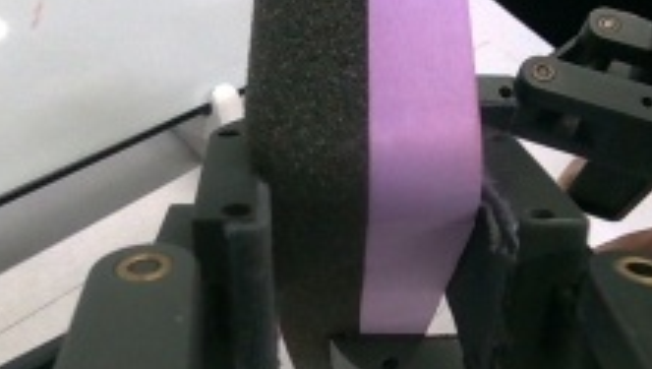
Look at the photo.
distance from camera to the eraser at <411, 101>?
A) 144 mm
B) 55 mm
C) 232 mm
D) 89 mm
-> D
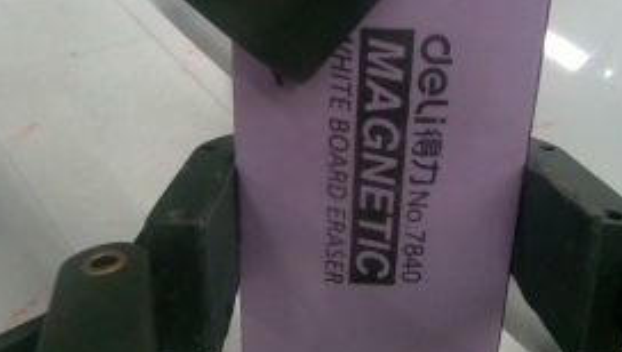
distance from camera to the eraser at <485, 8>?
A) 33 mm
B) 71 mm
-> B
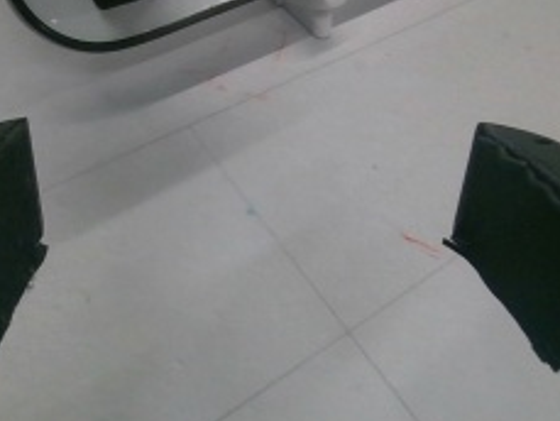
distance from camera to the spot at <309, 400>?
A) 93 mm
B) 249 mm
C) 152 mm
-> C
